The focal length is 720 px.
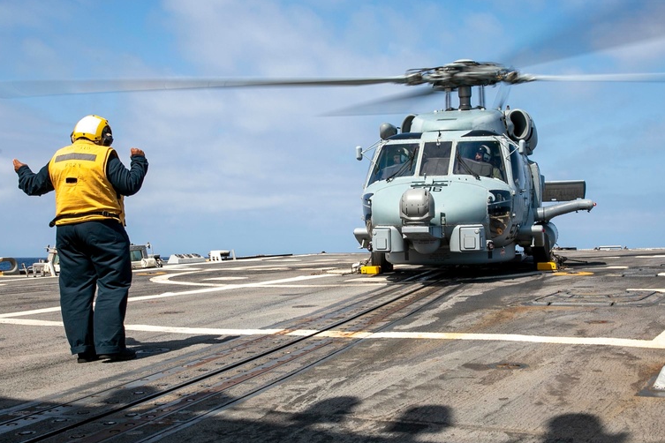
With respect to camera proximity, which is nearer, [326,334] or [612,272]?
[326,334]

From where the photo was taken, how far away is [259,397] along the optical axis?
15.2ft

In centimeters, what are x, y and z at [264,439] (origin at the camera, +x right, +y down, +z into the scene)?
(-35, 112, 377)

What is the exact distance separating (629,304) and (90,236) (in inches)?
239

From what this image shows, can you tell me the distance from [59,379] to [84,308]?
0.92 m

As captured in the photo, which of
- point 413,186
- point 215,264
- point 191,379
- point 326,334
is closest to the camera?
point 191,379

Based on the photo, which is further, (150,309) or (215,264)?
(215,264)

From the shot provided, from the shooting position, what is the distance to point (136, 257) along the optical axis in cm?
2365

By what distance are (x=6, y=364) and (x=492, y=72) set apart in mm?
11251

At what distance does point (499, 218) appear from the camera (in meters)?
12.8

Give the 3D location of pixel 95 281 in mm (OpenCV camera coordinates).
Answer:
(-2012, 506, 6180)

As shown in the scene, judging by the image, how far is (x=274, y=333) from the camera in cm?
719

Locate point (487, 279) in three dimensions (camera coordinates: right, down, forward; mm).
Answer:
(2732, 1015, 12746)

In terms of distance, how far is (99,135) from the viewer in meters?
6.17

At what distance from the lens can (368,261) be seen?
15.1 m

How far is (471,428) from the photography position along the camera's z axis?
3.86 metres

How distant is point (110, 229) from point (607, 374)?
4.00m

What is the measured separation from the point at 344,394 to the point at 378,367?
2.78 ft

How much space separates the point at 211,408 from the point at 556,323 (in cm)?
414

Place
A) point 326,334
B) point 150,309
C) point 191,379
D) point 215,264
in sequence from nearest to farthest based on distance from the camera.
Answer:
point 191,379
point 326,334
point 150,309
point 215,264

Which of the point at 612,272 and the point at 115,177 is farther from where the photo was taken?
the point at 612,272

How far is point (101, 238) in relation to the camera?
5976mm

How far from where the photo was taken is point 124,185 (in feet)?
19.7
